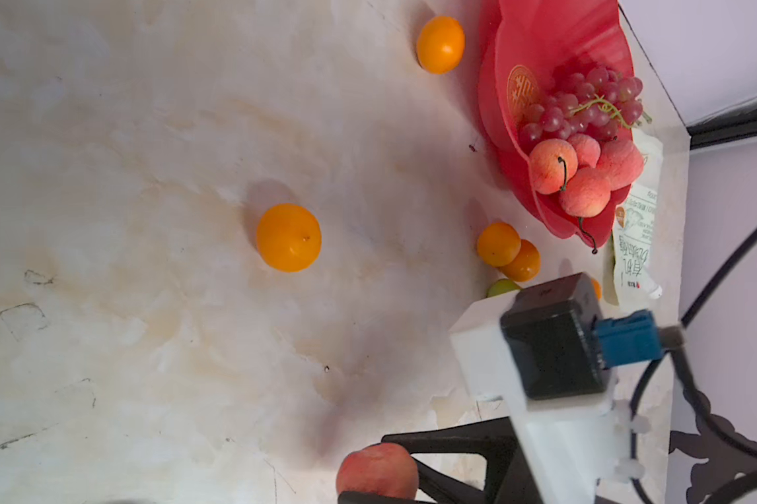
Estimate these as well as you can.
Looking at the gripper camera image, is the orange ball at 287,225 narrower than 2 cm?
Nope
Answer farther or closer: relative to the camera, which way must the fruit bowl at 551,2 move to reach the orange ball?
Closer
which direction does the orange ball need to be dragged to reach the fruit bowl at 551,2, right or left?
Right
